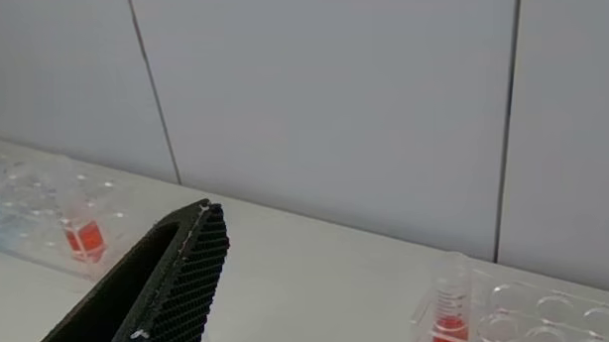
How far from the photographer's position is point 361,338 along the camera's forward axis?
559 millimetres

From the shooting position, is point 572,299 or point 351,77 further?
point 351,77

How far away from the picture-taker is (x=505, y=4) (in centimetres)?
50.5

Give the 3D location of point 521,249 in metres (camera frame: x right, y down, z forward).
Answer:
(0.214, 0.077, 0.612)

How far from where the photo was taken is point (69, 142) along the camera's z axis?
88.7 cm

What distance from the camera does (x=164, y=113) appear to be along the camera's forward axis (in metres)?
0.774

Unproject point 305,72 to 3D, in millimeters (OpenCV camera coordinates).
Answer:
(5, -93, 642)

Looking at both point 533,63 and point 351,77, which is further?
point 351,77

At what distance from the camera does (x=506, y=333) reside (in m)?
0.488

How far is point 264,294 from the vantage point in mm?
625

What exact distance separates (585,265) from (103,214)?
1.594 ft

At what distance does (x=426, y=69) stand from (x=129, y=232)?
0.348 m

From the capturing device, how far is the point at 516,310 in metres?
0.506

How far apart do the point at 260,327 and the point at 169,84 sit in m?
0.298

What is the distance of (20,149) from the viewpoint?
927 millimetres

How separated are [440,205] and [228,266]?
223 mm

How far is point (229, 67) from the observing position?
68.8 centimetres

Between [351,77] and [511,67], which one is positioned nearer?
[511,67]

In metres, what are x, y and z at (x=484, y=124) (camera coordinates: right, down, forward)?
(0.161, -0.042, 0.568)

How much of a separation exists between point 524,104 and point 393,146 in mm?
141

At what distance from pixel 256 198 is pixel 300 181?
7.2 centimetres
